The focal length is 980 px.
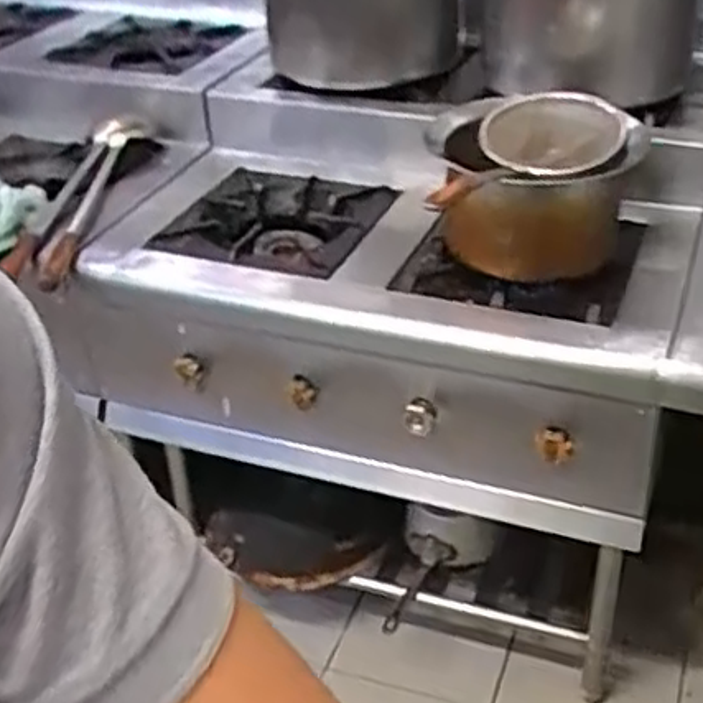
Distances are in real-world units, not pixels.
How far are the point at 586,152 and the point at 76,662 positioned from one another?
122.4 cm

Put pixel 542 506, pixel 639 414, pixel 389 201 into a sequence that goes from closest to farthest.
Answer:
pixel 639 414
pixel 542 506
pixel 389 201

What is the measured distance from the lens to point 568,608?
1.653 m

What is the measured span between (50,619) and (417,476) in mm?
1122

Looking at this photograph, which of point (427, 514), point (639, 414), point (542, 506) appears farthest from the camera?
point (427, 514)

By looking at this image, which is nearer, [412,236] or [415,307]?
[415,307]

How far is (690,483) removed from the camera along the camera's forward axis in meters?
1.693

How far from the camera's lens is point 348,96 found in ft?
5.435

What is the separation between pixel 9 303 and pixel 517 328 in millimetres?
1005

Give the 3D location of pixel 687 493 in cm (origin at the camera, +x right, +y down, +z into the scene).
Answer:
(60.6, 25.6, 173.3)

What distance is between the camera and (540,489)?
51.99 inches

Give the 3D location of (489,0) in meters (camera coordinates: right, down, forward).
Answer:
(0.252, -0.639, 1.757)

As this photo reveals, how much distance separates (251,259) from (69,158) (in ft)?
1.709

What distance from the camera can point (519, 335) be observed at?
1249 millimetres

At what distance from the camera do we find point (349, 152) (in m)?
1.652

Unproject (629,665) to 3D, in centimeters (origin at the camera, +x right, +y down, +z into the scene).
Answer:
(50.1, 56.6, 174.3)

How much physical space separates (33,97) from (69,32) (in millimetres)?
314

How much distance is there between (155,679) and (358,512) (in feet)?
5.130

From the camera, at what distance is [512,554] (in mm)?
1704

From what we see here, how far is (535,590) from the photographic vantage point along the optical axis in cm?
169.2

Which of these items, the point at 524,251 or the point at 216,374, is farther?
the point at 216,374

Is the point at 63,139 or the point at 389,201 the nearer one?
the point at 389,201

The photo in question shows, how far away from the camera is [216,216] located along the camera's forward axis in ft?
5.167
